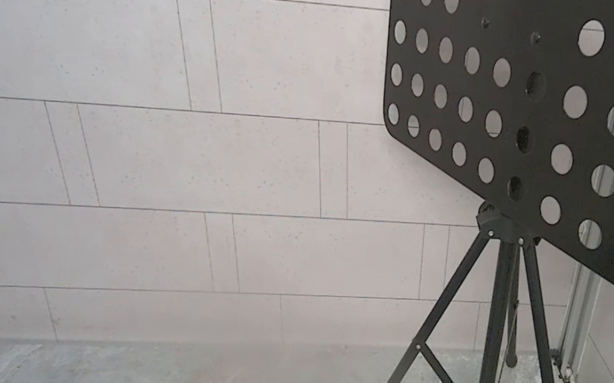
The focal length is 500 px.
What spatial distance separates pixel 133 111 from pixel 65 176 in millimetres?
129

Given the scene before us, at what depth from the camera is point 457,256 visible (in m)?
0.72

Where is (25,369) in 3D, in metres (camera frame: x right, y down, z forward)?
(-0.360, 0.228, 0.783)

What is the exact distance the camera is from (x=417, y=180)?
0.69 metres

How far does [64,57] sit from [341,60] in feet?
1.06

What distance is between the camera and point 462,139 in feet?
1.62

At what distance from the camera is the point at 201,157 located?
0.73 metres

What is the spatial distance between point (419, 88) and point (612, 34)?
0.810 ft

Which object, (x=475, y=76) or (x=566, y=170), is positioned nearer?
(x=566, y=170)

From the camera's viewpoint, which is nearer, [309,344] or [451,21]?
[451,21]

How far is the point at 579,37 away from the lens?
0.35 m

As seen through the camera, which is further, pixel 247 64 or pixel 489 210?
pixel 247 64

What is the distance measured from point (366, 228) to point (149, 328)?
0.36 metres

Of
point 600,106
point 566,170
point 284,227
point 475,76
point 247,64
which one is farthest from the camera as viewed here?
point 284,227

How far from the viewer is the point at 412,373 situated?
2.317 feet

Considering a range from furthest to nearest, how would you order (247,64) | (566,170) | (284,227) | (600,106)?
(284,227) → (247,64) → (566,170) → (600,106)

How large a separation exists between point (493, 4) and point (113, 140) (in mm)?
510

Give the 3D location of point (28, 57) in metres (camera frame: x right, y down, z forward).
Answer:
(-0.310, -0.142, 0.721)

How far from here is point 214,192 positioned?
742 millimetres

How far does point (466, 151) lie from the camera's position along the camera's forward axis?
490mm

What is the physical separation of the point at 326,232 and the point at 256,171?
121 mm

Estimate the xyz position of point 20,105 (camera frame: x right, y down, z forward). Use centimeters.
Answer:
(-33.0, -9.2, 74.3)

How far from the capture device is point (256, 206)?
0.74 m
